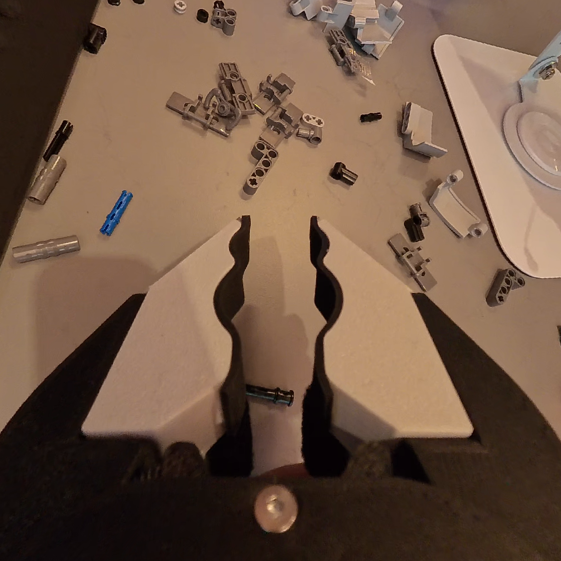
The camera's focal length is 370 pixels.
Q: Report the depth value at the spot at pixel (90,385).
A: 7.2cm
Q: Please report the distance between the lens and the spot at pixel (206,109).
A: 20.7cm
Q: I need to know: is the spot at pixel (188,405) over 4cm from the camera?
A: yes
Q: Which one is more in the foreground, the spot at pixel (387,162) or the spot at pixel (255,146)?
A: the spot at pixel (255,146)
